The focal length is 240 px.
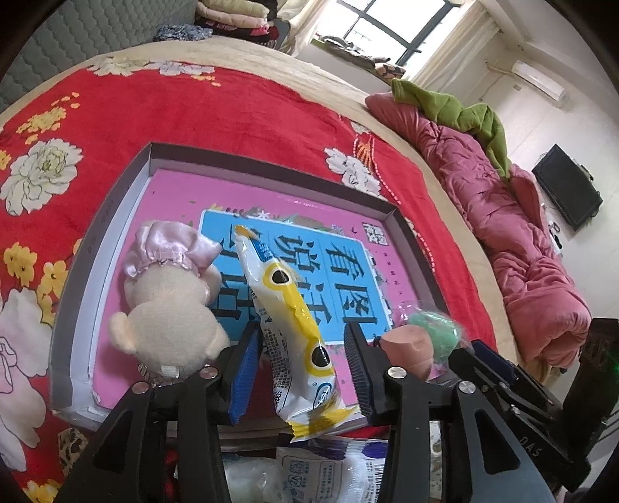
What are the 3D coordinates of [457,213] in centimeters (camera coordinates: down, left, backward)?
(-16.1, -46.9, -61.9)

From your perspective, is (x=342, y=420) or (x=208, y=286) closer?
(x=342, y=420)

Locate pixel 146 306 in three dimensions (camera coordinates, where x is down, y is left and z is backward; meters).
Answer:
(0.019, 0.072, -0.090)

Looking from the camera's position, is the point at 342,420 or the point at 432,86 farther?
the point at 432,86

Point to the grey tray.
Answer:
[97, 224]

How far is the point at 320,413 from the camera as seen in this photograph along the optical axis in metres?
0.090

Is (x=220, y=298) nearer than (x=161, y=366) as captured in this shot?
No

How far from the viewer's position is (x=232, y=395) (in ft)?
0.221

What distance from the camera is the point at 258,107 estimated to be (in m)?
0.328

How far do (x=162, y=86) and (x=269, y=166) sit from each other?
0.888ft

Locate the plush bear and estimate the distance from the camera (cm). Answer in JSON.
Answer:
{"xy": [166, 321], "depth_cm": 9.0}

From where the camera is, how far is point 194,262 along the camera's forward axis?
4.77 inches

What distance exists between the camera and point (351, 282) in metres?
0.214

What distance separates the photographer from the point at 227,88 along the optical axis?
0.321 m

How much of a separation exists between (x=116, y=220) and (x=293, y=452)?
7.24 inches

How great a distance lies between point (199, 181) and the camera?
20.2 cm

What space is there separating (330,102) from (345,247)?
2.011ft

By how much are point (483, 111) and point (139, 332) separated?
1268 millimetres

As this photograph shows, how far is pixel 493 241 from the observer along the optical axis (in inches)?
22.29

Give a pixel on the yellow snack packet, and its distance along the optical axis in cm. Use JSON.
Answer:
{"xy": [288, 325], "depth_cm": 10.1}
